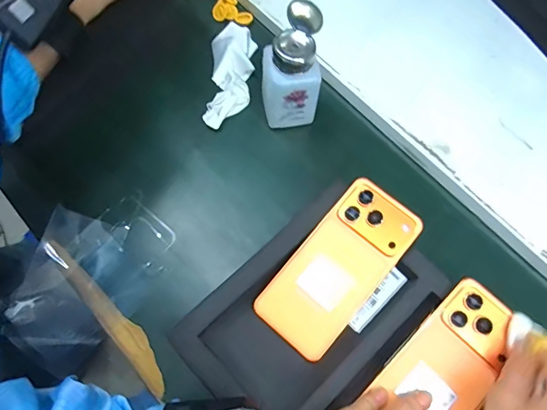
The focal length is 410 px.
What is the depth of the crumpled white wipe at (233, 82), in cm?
47.2
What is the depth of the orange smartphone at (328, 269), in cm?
37.7
